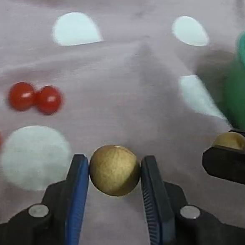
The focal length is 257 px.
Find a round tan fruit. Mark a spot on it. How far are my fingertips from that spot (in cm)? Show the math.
Where the fingertips would meet: at (116, 166), depth ≈ 13.1 cm
Round tan fruit: at (115, 170), depth ≈ 11.4 cm
Forward = object depth - fingertip depth = 11.4 - 13.1 = -1.7 cm
Right of the fingertips ≈ -0.1 cm
Down from the fingertips ≈ -0.2 cm
Straight-line distance = sqrt(forward^2 + right^2 + down^2) = sqrt((-1.7)^2 + (-0.1)^2 + (-0.2)^2) = 1.7 cm
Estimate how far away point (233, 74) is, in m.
0.29
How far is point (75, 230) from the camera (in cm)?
7.9
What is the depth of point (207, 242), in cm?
6.3
